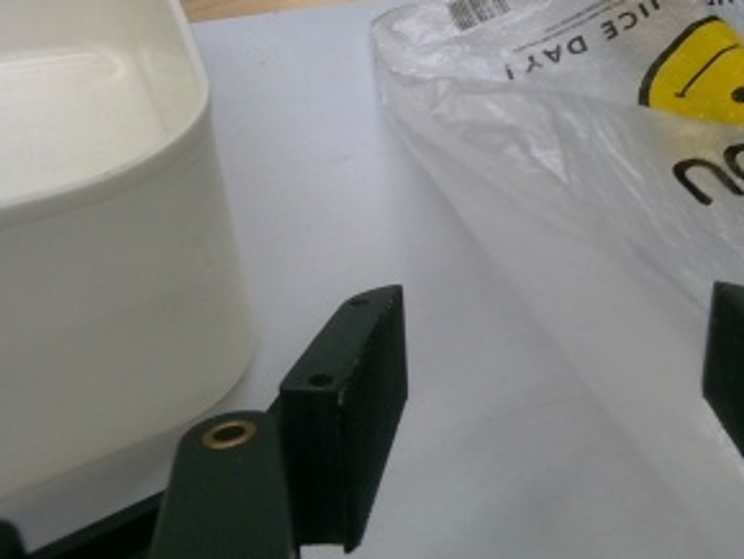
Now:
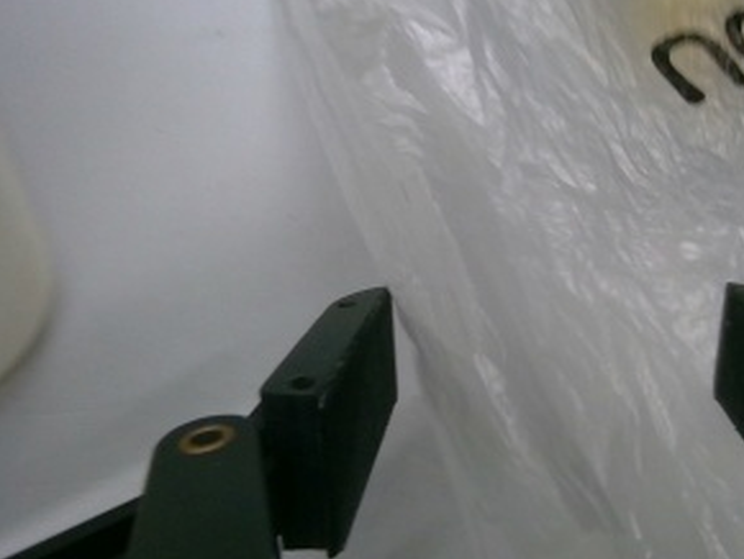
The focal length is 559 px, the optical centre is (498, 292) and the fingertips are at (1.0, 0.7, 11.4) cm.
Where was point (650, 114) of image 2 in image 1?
[676, 208]
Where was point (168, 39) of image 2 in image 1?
[310, 162]
